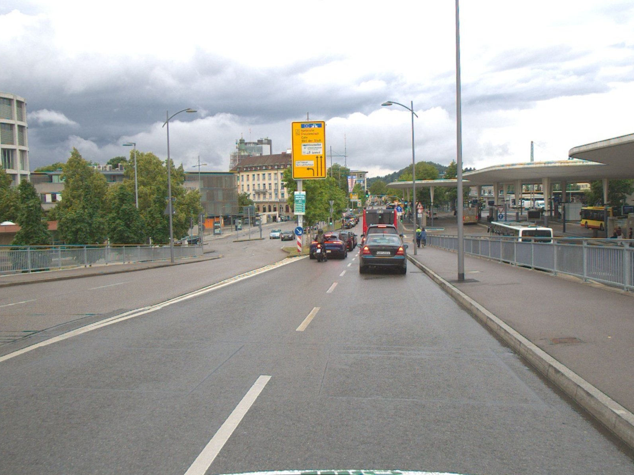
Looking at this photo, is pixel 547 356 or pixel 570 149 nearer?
pixel 547 356

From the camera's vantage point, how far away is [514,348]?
8474 mm

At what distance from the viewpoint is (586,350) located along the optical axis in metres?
7.27

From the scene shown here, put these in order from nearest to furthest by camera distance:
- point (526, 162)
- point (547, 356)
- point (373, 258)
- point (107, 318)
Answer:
point (547, 356) → point (107, 318) → point (373, 258) → point (526, 162)

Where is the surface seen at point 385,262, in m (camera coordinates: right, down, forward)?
(2.40, 0.84, 22.27)

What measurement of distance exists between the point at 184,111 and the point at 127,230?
743 cm

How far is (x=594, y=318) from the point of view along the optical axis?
9471 mm

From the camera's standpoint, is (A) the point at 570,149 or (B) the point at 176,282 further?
(A) the point at 570,149

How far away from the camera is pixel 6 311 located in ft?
39.7

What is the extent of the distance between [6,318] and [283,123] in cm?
3345

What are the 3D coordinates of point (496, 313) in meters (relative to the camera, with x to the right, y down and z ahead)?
(3.01, 1.21, 10.72)

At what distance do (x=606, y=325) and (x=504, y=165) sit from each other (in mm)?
45624

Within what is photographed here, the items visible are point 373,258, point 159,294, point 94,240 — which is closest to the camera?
point 159,294

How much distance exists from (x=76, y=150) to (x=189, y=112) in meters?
43.7

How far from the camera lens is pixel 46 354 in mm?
7754

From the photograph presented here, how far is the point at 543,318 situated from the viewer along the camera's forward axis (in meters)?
9.78

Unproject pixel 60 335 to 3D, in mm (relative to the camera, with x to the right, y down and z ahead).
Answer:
(-3517, 1284, 8777)

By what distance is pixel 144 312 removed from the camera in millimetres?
11475

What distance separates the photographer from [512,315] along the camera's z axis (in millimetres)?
10387

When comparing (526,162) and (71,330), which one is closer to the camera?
(71,330)

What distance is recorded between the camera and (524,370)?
7.05m

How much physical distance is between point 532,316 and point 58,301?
33.0ft

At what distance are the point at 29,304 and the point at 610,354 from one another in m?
11.3
